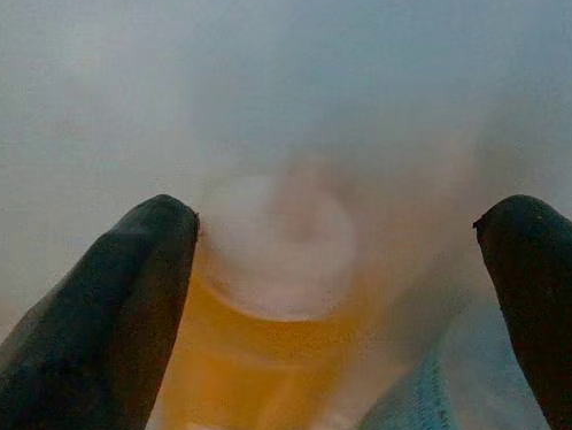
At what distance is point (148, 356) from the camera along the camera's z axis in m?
0.072

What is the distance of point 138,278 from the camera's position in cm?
6.9

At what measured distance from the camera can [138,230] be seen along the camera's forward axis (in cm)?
7.8

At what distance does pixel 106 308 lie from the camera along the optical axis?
0.063m

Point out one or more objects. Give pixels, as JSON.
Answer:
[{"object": "white-capped orange bottle", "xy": [270, 345]}]

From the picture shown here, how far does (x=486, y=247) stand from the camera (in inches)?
3.85

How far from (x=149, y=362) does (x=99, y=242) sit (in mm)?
21

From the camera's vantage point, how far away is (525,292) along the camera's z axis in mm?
81

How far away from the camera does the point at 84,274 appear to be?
68 mm

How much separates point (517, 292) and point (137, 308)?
65 mm

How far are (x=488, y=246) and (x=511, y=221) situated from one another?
1.0 centimetres

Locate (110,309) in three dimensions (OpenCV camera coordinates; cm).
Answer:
(-2.3, 1.3, 6.3)

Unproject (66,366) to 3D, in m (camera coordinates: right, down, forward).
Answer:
(-0.026, 0.018, 0.057)

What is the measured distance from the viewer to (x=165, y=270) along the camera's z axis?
7.8 cm
